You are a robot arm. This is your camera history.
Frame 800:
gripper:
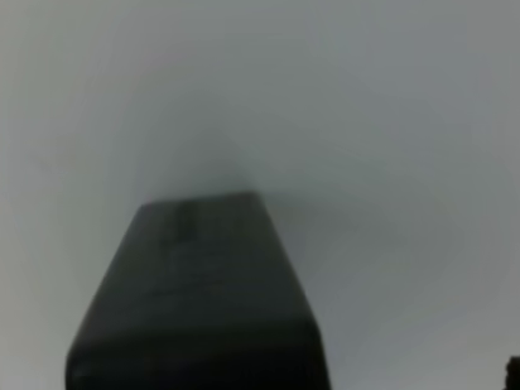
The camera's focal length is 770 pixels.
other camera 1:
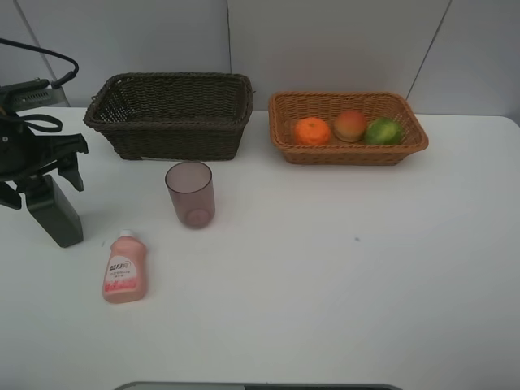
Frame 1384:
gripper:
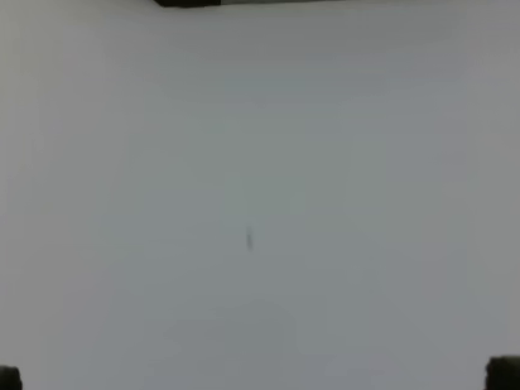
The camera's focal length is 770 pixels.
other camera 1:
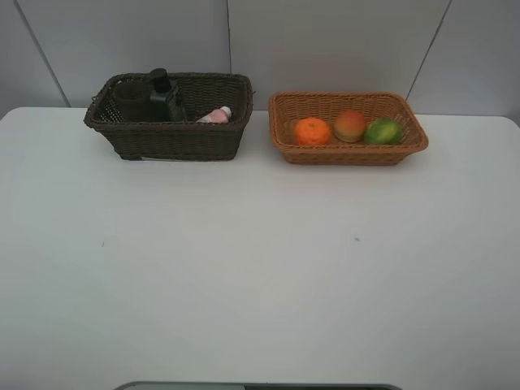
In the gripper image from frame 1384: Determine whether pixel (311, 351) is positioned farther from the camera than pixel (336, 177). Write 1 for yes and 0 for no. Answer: 0
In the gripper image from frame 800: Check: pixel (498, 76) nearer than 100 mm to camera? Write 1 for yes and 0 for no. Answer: 0
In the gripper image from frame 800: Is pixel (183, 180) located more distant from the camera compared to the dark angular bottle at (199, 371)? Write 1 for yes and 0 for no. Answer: 1
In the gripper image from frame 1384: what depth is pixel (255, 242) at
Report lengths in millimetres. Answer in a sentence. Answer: Pixel (255, 242) appears at a camera distance of 450 mm.
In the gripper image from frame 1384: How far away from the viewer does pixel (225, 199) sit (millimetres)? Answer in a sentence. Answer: The distance from the camera to pixel (225, 199) is 465 mm.
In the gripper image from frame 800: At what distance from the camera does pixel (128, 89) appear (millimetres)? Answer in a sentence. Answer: The depth of pixel (128, 89) is 202 mm.
